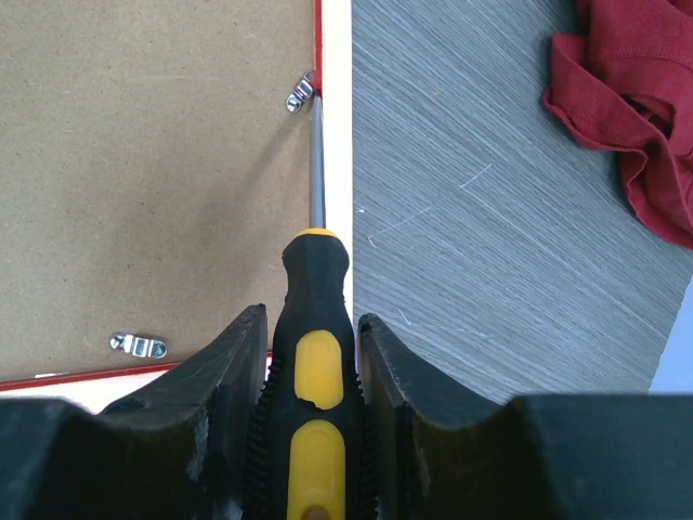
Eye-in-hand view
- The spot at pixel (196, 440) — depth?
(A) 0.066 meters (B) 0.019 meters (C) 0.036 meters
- A
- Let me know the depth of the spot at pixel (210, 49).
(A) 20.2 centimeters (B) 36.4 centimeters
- A
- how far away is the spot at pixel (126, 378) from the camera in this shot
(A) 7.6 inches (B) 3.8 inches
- A
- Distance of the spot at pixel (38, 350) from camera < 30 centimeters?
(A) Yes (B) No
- A
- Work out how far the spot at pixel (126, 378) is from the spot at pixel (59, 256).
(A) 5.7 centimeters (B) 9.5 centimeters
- A
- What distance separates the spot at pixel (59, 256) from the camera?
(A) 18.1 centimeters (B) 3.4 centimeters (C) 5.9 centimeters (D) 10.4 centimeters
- A
